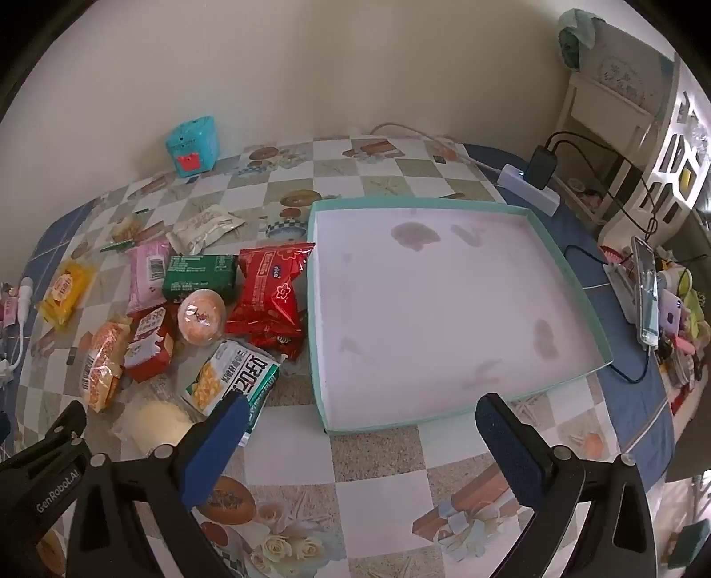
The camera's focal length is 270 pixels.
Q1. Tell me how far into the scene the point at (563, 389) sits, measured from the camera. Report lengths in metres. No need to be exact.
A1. 0.20

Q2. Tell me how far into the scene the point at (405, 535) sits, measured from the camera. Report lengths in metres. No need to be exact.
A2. 0.14

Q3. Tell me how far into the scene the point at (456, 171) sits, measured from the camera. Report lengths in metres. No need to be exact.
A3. 0.39

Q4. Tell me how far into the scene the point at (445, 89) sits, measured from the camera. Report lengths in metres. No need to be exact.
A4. 0.37

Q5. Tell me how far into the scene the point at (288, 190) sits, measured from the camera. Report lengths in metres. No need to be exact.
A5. 0.34

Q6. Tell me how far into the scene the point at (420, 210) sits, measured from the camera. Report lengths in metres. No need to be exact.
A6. 0.30

